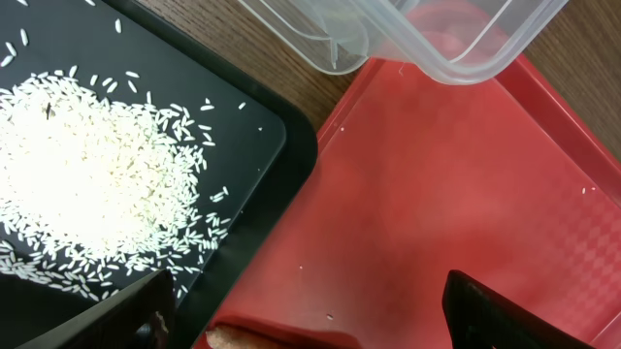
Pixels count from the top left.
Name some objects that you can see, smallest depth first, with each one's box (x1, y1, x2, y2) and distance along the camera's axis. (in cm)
1. white rice pile: [0, 77, 204, 259], 17.4 cm
2. black tray: [0, 0, 317, 348], 19.4 cm
3. clear plastic container: [240, 0, 568, 84], 19.4 cm
4. red plastic tray: [213, 57, 621, 349], 22.2 cm

